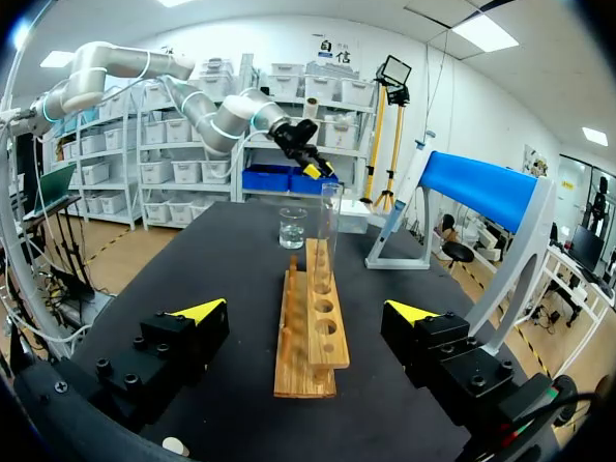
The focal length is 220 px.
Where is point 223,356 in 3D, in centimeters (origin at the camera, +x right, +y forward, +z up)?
(-10.7, 23.0, -16.0)

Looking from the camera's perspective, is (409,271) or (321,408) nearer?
(321,408)

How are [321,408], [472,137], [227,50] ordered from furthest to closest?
[472,137] → [227,50] → [321,408]

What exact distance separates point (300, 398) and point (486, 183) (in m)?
0.336

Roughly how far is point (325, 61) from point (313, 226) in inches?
87.21

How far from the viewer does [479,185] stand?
0.212 meters

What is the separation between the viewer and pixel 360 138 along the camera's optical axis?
6.784 ft

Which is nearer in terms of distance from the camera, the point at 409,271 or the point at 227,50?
the point at 409,271

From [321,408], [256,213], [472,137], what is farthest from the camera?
[472,137]

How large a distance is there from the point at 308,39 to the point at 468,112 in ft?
7.460

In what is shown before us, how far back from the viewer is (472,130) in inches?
84.24

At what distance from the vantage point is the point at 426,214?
0.425 meters

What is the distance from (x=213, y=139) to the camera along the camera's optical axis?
52.4cm

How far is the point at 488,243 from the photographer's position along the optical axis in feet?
6.883

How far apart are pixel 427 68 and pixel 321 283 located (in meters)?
2.982

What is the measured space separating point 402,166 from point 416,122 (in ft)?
1.914

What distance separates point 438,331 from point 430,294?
383mm

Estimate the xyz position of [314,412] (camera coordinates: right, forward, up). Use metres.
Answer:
(0.007, 0.175, -0.196)

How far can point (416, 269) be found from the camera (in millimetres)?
464

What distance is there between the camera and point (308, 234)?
59.6cm

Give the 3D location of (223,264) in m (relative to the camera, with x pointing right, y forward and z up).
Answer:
(-0.174, 0.423, -0.069)

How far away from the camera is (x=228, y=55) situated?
177.8cm
